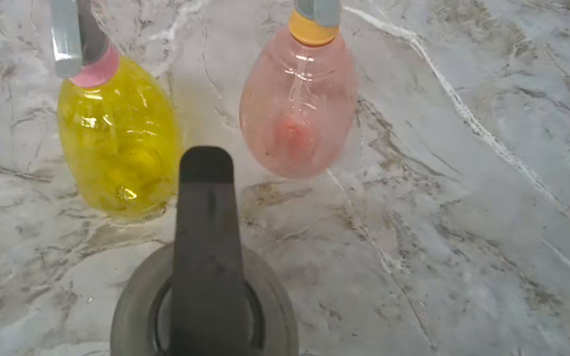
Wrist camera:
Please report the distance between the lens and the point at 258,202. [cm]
35.6

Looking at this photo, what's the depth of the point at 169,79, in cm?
40.1

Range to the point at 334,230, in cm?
35.4

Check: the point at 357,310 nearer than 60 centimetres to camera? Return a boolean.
true

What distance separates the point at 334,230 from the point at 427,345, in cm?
8.9

